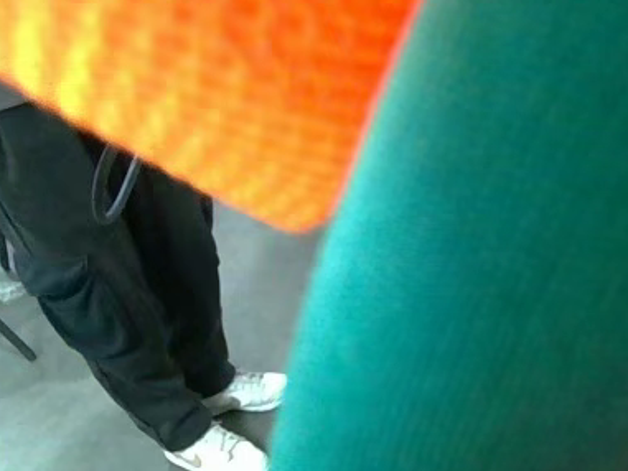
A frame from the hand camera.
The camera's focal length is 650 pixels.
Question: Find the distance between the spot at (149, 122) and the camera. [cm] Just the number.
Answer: 5.8

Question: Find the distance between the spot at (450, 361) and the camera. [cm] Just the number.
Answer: 4.2

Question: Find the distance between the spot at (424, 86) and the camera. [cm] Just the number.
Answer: 4.0

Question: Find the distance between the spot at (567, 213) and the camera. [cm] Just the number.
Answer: 4.0

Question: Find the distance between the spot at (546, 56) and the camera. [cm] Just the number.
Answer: 3.8

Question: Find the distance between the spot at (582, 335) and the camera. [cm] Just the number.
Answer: 4.1

